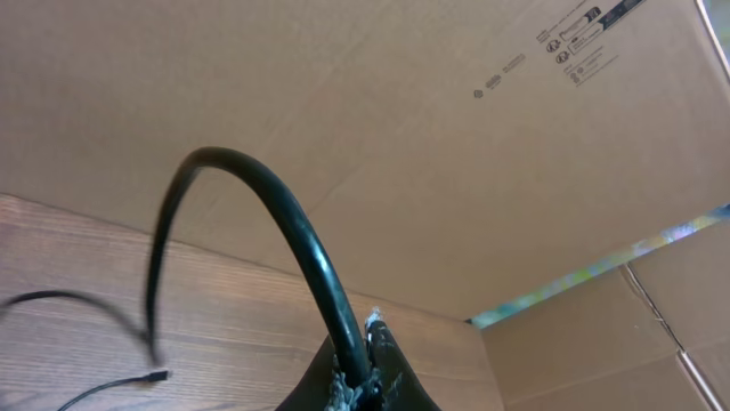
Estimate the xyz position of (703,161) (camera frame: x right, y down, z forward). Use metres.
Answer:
(0.600, -0.080, 0.652)

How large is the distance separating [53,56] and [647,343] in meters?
1.116

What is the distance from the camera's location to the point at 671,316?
0.770 metres

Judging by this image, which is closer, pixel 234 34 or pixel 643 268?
pixel 234 34

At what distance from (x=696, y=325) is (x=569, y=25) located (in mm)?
690

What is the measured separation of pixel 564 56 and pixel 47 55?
0.593m

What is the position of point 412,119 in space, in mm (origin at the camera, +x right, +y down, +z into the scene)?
(64, -120, 513)

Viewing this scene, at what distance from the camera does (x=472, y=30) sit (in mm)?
422

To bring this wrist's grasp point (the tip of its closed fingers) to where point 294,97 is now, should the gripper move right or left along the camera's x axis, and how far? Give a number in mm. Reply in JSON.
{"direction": "left", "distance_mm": 89}

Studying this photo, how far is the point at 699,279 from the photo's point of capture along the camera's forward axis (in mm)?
753

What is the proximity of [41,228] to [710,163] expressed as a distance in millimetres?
1103

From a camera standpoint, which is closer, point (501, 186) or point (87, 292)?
point (87, 292)

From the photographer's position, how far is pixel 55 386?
0.448m

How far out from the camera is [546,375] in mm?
926

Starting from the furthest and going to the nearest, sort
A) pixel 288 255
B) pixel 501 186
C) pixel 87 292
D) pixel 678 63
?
pixel 288 255, pixel 501 186, pixel 87 292, pixel 678 63

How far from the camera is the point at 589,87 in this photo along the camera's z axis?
0.501m

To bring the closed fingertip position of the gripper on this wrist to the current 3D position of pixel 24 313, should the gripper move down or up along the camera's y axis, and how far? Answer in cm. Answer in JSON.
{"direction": "down", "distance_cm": 10.3}

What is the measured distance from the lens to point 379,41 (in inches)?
16.61

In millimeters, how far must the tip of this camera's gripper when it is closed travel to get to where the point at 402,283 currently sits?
797

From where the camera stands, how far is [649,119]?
558 mm

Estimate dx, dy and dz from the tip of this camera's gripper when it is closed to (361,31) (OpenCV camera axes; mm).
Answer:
(-5, -228, 315)

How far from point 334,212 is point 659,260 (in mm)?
737

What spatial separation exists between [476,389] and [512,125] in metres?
0.734

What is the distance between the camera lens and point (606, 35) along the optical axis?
44.2 centimetres

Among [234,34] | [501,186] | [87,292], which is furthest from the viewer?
[501,186]

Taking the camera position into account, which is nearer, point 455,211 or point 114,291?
point 114,291

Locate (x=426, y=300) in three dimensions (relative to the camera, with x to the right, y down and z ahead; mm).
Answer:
(155, 244, 958)
